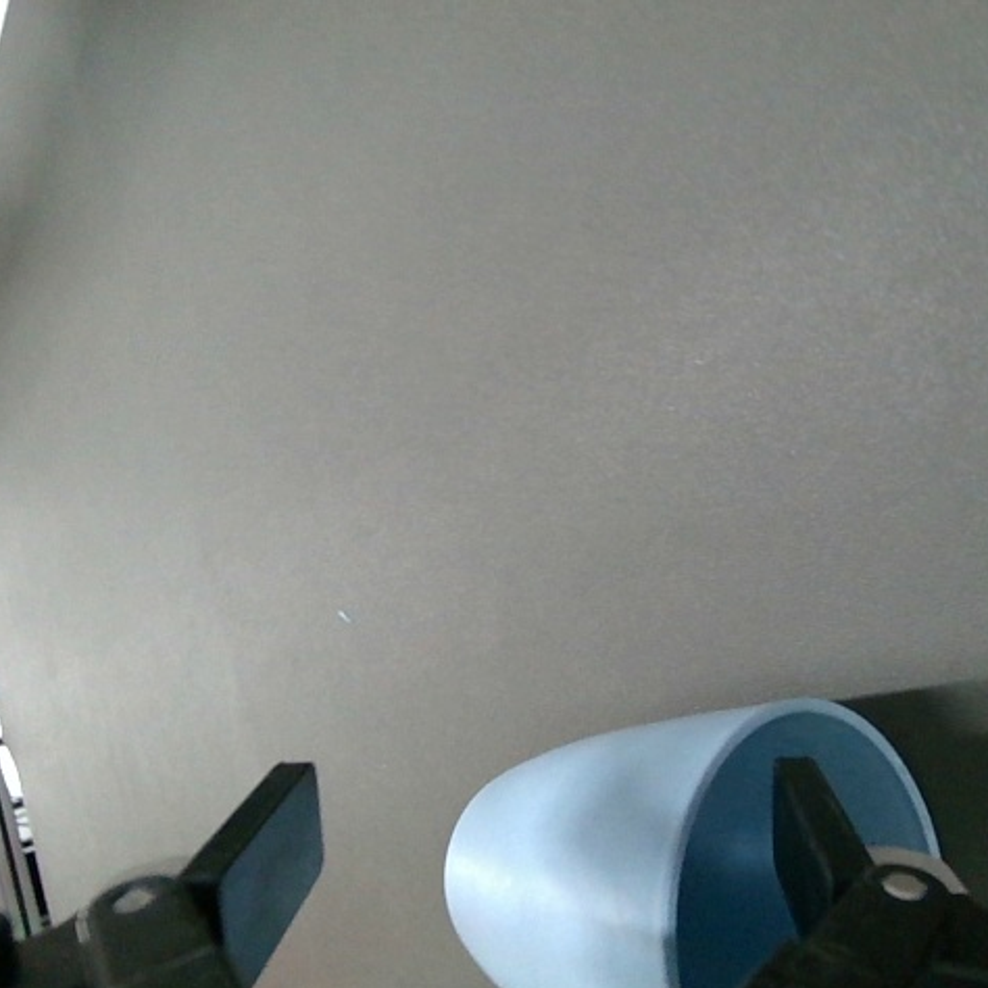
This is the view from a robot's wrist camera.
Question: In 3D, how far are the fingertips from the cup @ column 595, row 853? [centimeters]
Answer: That's about 1.7 cm.

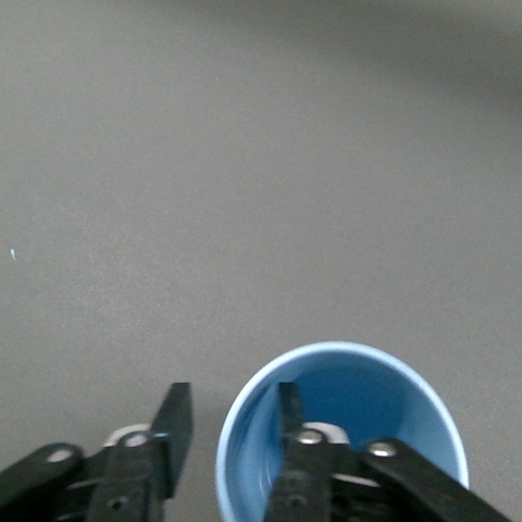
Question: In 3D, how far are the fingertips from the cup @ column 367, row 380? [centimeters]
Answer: That's about 6.5 cm.

